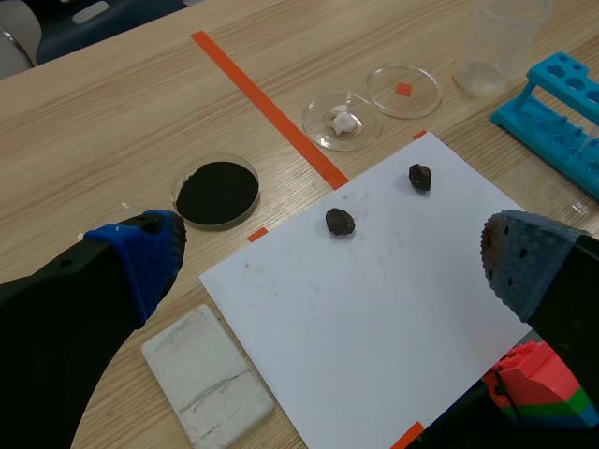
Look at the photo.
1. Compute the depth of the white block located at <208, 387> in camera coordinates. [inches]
The depth of the white block located at <208, 387> is 10.8 in.
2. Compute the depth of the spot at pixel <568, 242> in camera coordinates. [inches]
The depth of the spot at pixel <568, 242> is 3.1 in.
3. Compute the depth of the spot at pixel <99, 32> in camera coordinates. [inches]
The depth of the spot at pixel <99, 32> is 39.9 in.
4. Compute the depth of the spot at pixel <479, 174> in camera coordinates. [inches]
The depth of the spot at pixel <479, 174> is 15.3 in.
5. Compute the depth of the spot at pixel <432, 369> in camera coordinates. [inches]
The depth of the spot at pixel <432, 369> is 11.5 in.
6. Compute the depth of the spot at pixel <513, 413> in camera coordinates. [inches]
The depth of the spot at pixel <513, 413> is 10.8 in.
